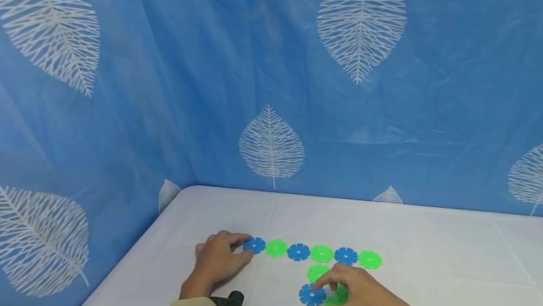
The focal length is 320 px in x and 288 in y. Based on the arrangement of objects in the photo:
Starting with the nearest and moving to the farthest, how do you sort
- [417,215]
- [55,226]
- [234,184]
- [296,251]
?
[55,226] → [296,251] → [417,215] → [234,184]

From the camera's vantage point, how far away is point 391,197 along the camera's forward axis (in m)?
0.797

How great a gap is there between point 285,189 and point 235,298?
14.25 inches

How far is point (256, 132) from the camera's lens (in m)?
0.771

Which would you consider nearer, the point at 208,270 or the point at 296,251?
the point at 208,270

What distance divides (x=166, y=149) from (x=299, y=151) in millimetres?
331

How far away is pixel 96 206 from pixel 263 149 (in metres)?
0.371

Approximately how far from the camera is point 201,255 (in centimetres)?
65.2

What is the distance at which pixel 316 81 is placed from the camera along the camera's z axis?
669 mm

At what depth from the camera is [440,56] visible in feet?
1.922

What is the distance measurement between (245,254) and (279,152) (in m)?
0.274

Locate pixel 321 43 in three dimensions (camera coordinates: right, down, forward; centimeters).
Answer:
(9.9, -24.1, 61.6)

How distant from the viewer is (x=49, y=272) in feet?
1.725

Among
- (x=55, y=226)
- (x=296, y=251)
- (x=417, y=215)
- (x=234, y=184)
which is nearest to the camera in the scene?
(x=55, y=226)

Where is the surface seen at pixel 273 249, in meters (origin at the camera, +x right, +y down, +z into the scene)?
(0.006, 0.226, 0.695)

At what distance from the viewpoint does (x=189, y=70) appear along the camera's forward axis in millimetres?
716

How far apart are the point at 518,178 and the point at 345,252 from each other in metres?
0.427

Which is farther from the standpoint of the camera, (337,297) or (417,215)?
(417,215)

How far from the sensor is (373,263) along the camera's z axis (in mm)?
643

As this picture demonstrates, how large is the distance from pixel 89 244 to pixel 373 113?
2.070 ft

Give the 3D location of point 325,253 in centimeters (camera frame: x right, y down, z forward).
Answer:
(11.4, 23.1, 67.3)

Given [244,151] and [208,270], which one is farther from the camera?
[244,151]

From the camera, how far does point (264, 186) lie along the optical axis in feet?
2.887
